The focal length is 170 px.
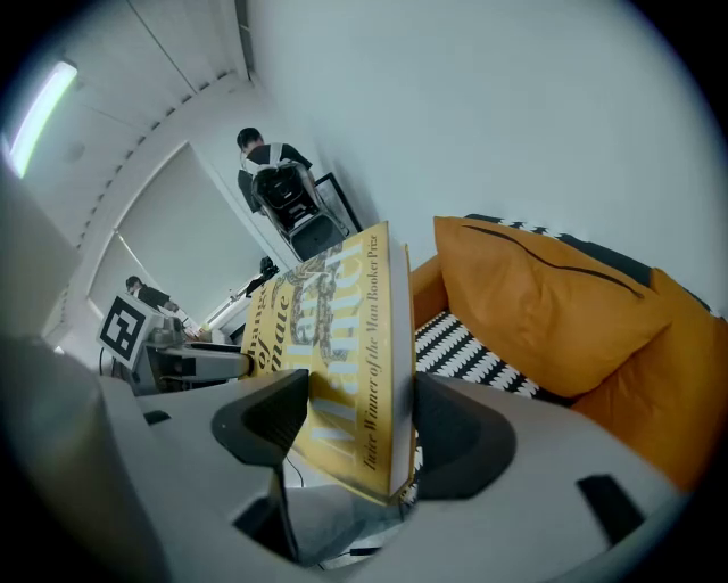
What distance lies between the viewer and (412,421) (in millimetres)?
75

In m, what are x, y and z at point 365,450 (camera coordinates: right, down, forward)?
(0.000, 0.078, 0.067)

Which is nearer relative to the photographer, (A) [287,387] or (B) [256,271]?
(A) [287,387]

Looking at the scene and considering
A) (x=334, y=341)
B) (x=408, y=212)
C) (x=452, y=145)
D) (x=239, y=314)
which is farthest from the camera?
(x=239, y=314)

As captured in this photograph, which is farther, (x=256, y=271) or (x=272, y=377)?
(x=256, y=271)

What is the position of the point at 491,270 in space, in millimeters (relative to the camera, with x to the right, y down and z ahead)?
(277, -44, 325)

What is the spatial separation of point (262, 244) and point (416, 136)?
203.6 cm

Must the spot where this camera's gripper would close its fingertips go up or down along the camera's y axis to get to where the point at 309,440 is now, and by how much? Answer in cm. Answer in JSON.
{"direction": "down", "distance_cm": 3.9}

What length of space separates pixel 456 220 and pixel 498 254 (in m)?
0.143

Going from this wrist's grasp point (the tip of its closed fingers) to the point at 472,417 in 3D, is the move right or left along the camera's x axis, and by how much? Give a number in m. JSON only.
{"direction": "right", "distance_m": 0.043}

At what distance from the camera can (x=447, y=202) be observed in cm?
58.7

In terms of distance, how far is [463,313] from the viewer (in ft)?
1.579

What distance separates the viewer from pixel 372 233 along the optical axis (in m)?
0.101

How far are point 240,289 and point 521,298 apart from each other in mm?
2760

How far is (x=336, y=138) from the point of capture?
36.85 inches

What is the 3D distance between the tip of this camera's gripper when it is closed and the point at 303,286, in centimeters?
6.9

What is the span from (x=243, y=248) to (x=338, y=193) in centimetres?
146.8

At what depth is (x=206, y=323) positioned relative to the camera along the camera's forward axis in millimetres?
2024

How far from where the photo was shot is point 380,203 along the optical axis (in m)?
1.049

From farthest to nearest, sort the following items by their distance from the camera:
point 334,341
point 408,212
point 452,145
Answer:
point 408,212 > point 452,145 > point 334,341

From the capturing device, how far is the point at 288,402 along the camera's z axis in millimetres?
69

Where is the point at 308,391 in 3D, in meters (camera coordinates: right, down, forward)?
(-0.034, 0.061, 0.094)

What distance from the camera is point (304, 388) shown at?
0.088 m

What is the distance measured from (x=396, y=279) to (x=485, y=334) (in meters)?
0.446

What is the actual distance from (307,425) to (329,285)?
0.091m

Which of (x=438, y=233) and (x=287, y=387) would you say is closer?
(x=287, y=387)

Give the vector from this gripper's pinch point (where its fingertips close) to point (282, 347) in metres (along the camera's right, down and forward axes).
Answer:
(-0.053, -0.011, 0.009)
